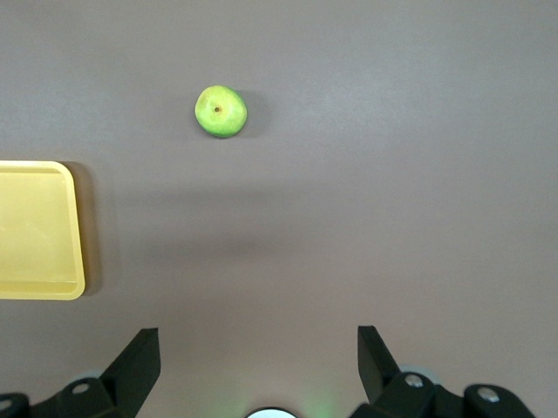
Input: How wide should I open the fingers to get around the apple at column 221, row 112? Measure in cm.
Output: My estimate is 8.0 cm.
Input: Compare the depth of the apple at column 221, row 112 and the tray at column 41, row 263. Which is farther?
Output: The farther one is the tray.
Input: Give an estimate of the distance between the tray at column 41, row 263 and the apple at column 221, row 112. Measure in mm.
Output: I get 473 mm.
